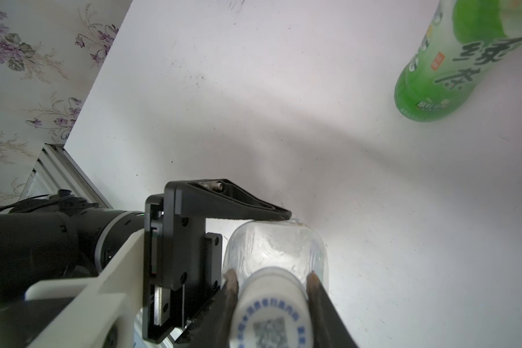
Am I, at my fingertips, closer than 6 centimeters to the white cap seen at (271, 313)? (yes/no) yes
